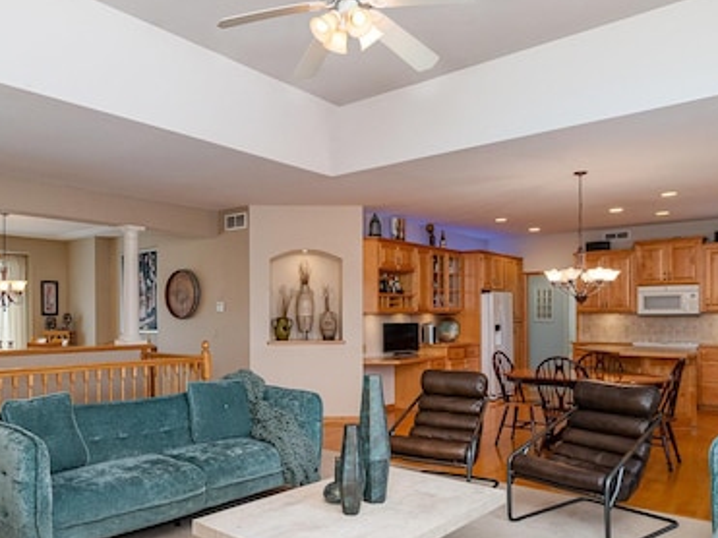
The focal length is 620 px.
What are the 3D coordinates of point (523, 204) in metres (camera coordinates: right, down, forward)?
(1.91, -0.74, 7.84)

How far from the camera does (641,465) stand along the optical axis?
405 centimetres

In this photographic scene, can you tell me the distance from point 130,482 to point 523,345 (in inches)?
342

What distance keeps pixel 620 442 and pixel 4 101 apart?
14.5ft

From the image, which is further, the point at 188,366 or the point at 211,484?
the point at 188,366

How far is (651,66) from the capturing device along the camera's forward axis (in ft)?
13.7

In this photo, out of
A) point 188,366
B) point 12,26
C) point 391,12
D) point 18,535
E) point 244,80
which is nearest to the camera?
point 18,535

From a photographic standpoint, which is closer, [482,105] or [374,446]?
[374,446]

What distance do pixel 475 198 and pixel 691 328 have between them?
14.0 feet

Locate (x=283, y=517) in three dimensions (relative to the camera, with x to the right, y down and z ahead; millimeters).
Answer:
(-352, 1156, 2791)

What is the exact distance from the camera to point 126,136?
4.37 meters

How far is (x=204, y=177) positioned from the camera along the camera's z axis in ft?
18.9

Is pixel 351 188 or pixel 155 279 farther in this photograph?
pixel 155 279

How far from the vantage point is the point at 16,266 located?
9.99 meters

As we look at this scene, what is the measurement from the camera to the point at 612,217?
9112 mm

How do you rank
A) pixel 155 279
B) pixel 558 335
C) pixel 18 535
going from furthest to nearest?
pixel 558 335
pixel 155 279
pixel 18 535

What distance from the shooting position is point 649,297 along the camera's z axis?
936 centimetres

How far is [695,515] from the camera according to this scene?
4.22 metres

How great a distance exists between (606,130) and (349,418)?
4.22 meters

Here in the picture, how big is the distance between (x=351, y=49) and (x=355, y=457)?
281 cm

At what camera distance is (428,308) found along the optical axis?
28.7ft

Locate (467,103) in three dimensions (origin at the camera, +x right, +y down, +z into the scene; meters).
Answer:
(0.77, -1.21, 4.90)

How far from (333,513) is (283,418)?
1.45m
